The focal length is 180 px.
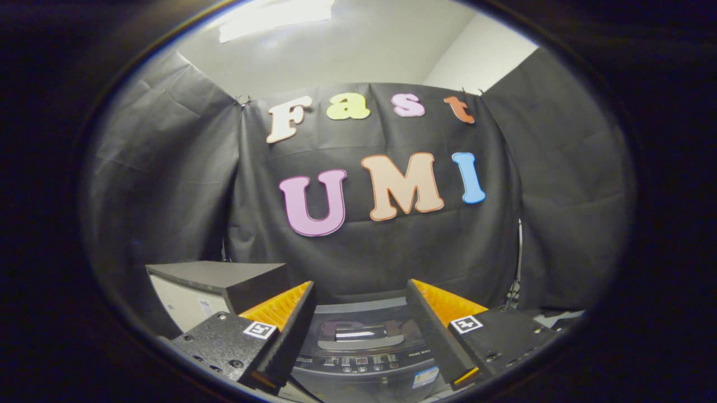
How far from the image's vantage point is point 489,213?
76.9 centimetres

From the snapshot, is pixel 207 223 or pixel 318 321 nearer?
pixel 318 321

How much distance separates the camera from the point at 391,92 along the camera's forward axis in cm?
87.7

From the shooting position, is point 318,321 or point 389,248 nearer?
point 318,321

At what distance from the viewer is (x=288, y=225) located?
0.733 m

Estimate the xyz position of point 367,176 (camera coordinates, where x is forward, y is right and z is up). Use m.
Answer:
(0.770, 0.026, 0.162)

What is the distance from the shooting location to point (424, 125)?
837 millimetres

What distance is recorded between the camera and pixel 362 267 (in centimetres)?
71.5

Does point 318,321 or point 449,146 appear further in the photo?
point 449,146

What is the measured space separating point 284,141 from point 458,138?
3.009 ft

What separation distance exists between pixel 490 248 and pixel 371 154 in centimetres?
79.4

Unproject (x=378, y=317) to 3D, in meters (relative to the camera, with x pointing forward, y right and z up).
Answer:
(0.456, 0.051, -0.371)

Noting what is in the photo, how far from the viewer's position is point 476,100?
953 millimetres

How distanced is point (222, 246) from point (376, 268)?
76.9cm

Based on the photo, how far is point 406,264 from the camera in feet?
2.369

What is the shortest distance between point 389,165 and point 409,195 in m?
0.172

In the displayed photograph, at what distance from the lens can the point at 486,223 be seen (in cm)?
76.0
